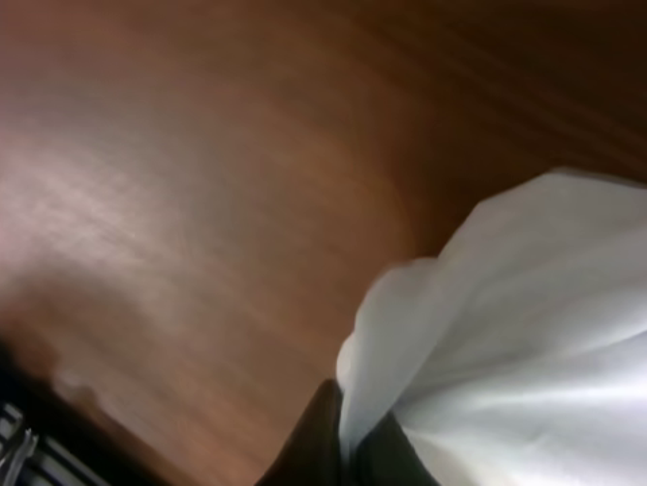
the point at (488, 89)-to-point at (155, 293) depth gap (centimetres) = 8.0
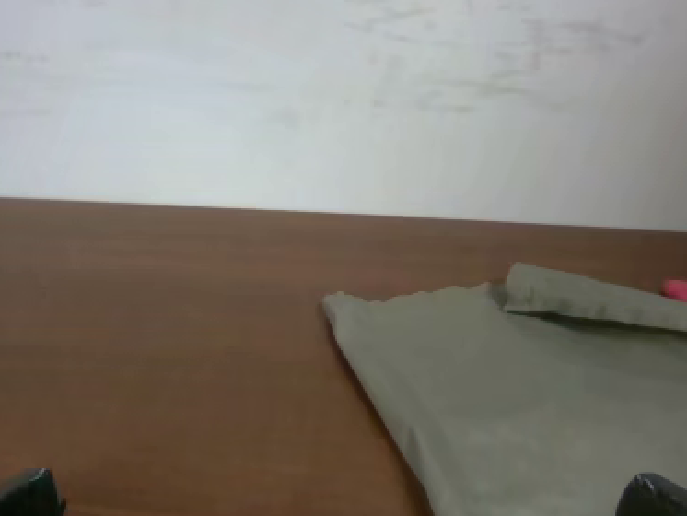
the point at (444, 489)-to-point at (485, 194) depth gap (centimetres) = 33.9
